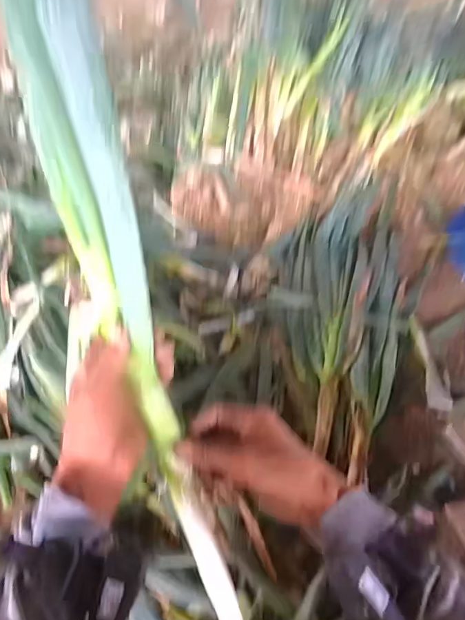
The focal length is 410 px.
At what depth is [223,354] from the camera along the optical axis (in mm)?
1001

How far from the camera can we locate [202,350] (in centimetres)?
98.8

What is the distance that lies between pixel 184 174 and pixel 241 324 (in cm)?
59.0

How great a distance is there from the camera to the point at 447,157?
4.872ft

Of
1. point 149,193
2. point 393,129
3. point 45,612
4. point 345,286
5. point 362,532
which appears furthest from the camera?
point 393,129

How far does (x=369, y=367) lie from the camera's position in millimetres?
987

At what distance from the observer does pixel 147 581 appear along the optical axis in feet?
2.073

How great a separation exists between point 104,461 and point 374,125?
147.9 cm

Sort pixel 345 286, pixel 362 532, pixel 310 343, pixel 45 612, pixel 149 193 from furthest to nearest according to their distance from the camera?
1. pixel 149 193
2. pixel 345 286
3. pixel 310 343
4. pixel 362 532
5. pixel 45 612

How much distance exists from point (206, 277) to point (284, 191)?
35.3 centimetres

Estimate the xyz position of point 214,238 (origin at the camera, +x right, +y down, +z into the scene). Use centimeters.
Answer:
(-6.7, -21.3, 139.3)

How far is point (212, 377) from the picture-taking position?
932 millimetres

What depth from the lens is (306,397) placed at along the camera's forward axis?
3.135 ft

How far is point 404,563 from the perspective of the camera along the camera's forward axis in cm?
29.5

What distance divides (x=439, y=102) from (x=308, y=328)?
1.039 metres

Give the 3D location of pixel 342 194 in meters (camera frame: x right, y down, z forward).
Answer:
(0.307, -0.316, 1.372)

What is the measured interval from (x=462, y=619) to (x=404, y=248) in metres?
1.264

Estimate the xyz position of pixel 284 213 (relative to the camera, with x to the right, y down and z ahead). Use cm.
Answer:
(14.1, -26.9, 135.3)

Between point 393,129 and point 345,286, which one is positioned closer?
point 345,286

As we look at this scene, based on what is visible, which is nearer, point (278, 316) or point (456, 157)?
point (278, 316)

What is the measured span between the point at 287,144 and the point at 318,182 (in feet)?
0.573

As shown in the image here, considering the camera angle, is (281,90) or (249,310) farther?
(281,90)

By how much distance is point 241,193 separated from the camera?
1.370m
